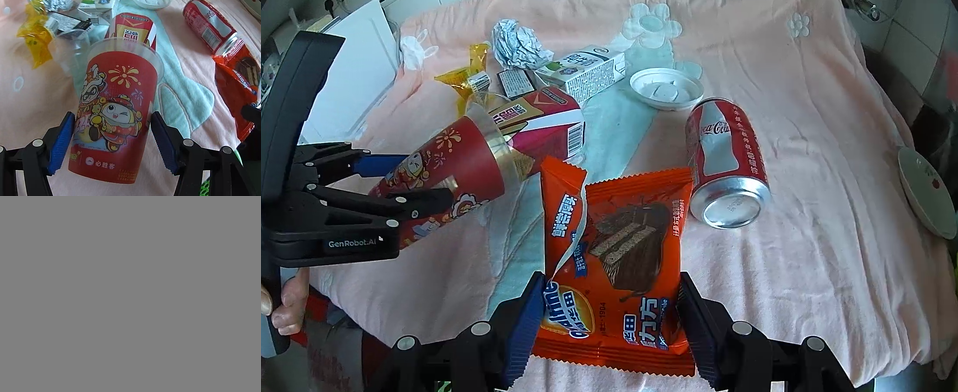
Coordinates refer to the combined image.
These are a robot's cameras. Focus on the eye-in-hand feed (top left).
The real width of the red printed paper cup seen at (116,101) is roughly 5.9 cm.
Measured in 3D, the distance from the red printed paper cup seen at (116,101) to the yellow wrapper seen at (37,36) is 14.1 cm.
For the red drink carton seen at (133,29) versus the red printed paper cup seen at (116,101), the deeper object is the red drink carton.
